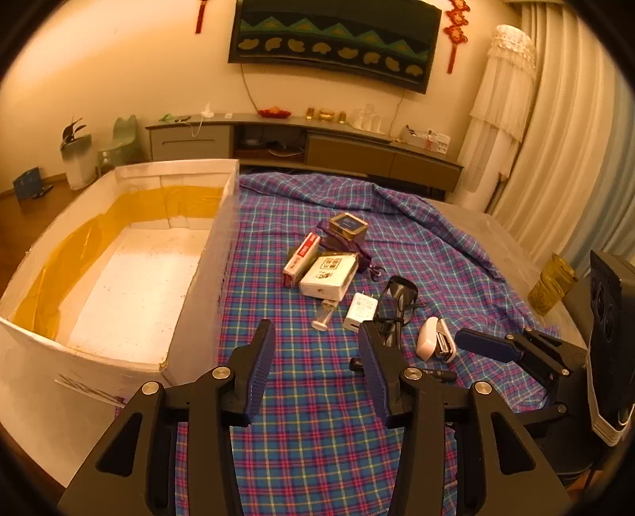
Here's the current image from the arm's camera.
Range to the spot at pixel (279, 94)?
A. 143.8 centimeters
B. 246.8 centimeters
A. 143.8 centimeters
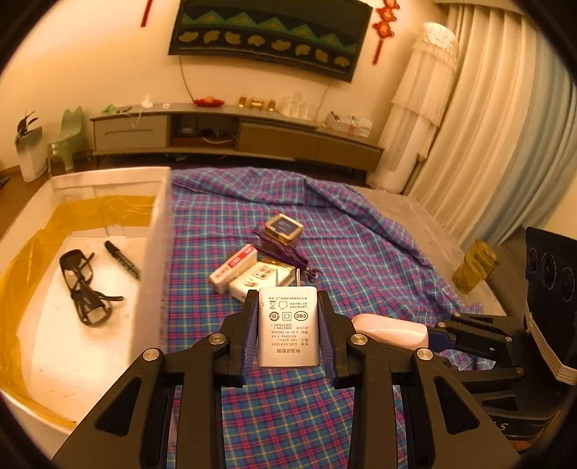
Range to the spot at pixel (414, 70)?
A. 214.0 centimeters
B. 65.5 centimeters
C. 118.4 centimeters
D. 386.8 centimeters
C. 118.4 centimeters
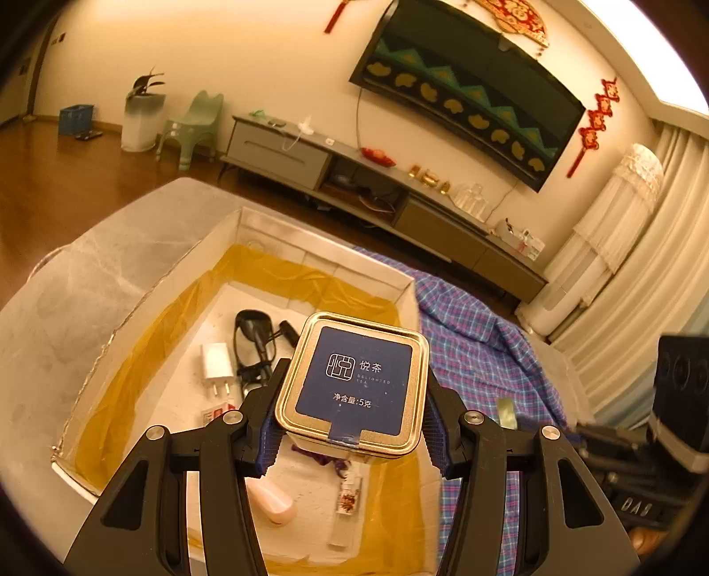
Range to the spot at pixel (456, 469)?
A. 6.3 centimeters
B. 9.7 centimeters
A. 6.3 centimeters
